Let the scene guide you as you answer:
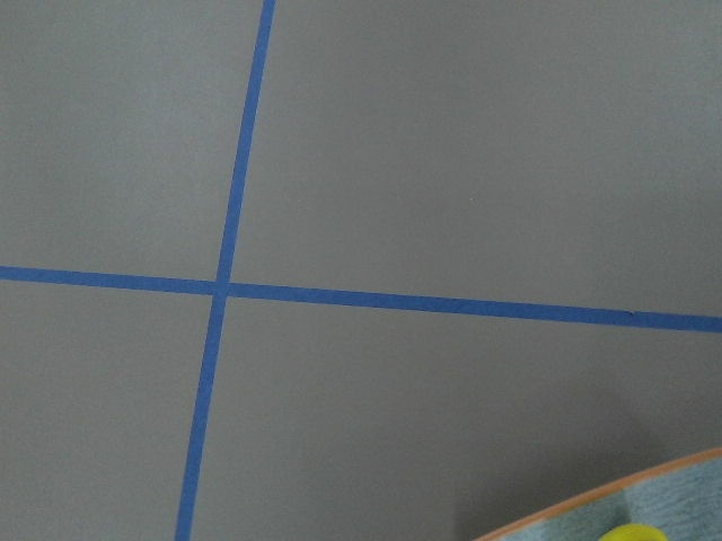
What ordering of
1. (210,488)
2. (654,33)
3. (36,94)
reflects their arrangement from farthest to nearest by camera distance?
(36,94)
(654,33)
(210,488)

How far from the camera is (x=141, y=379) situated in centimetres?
36.0

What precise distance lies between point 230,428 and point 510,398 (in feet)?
0.595

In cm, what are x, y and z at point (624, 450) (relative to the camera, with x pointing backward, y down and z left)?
(-31.1, 10.6, -15.7)

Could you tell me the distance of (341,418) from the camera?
0.337 metres

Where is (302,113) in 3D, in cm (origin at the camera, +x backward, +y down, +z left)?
(-39.1, -11.9, 4.3)

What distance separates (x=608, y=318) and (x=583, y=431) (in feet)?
0.235

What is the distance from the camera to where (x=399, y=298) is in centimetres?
35.0

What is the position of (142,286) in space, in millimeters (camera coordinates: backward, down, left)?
(-376, 10, 157)

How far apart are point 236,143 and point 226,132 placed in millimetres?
13

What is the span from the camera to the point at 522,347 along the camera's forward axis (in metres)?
0.332

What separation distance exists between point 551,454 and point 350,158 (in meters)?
0.236

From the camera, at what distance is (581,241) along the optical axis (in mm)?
342

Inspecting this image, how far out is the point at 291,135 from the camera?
1.274 feet

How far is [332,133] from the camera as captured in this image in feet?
1.261

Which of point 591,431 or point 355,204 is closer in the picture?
point 591,431

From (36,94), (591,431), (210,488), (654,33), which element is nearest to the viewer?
(591,431)

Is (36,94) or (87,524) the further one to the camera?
(36,94)

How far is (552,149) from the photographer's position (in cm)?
35.9

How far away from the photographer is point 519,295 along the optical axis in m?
0.340

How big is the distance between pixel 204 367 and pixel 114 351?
6.9 centimetres

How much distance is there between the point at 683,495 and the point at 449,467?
0.406 ft

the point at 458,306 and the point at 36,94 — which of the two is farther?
the point at 36,94
